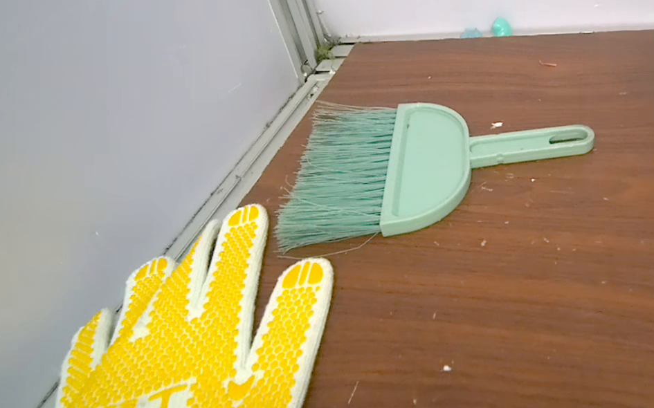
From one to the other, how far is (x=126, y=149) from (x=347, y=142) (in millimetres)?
139

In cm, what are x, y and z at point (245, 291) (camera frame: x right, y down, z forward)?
(-3.8, 4.3, 26.9)

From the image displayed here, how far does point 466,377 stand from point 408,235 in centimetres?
8.9

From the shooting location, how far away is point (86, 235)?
33.2 cm

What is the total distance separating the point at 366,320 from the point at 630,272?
13.1 centimetres

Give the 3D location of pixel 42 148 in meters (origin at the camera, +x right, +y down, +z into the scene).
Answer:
(-0.147, -0.030, 0.311)

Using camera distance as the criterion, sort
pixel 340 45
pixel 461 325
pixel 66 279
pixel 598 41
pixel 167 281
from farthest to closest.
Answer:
1. pixel 340 45
2. pixel 598 41
3. pixel 66 279
4. pixel 167 281
5. pixel 461 325

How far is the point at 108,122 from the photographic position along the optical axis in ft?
1.120

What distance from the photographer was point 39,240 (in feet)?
1.021

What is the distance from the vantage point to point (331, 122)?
14.91 inches

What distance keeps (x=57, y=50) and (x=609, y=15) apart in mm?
416

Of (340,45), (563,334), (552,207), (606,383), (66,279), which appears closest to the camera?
(606,383)

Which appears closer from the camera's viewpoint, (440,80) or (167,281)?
(167,281)

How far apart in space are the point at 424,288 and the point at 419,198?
6.0cm

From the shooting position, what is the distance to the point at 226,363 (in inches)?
9.44

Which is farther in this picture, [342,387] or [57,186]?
[57,186]

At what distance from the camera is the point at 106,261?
0.341m

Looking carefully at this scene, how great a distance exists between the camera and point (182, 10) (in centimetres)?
38.2

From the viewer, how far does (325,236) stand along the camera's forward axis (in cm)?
28.3

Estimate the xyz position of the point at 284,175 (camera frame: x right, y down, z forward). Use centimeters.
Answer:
(-2.5, -1.9, 35.1)

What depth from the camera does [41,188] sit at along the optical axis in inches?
12.27

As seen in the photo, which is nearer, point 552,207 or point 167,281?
point 552,207

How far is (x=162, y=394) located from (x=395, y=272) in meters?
0.114
